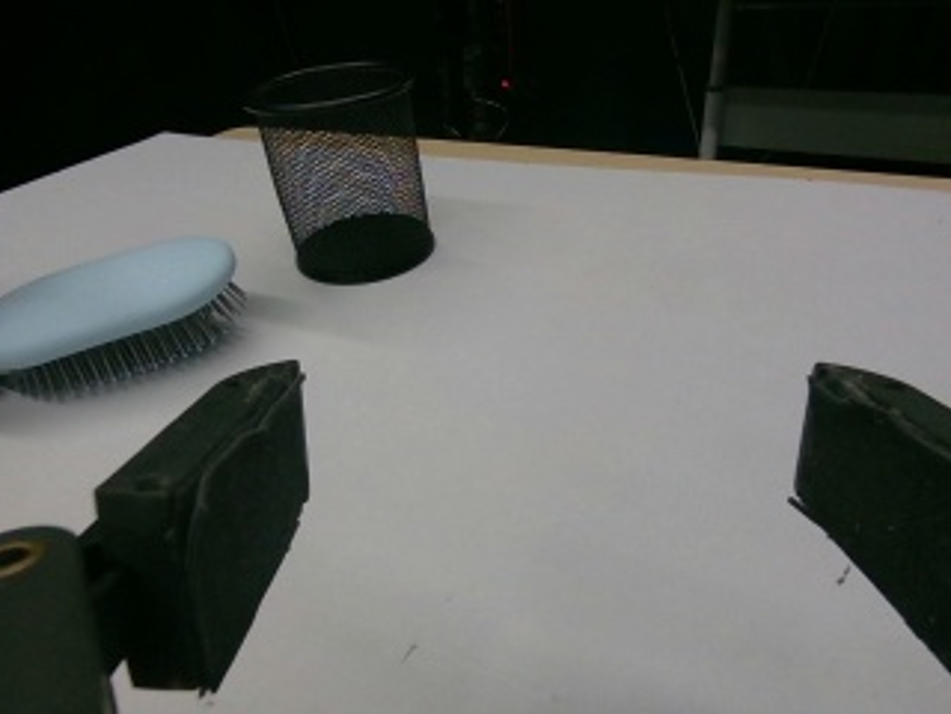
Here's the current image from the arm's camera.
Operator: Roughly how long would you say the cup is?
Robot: 12.4 cm.
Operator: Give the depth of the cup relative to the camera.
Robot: 30.4 cm.
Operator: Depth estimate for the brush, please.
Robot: 27.3 cm.
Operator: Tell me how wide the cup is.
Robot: 7.4 cm.
